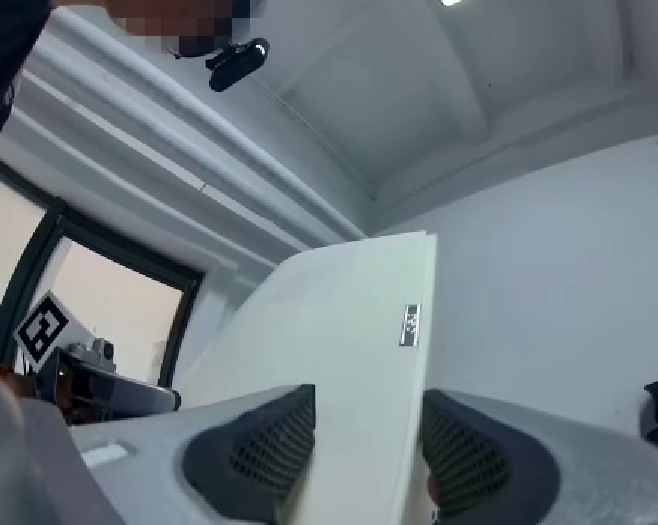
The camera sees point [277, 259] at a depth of 151.5 cm.
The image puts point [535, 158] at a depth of 137.2 cm.
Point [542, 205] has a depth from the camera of 107.5 cm.
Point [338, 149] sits 231.5 cm from the camera.
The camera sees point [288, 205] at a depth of 117.2 cm.
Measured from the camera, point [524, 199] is 118.9 cm away.
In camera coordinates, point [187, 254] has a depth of 113.8 cm.
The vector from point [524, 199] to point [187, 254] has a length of 210.1 cm.
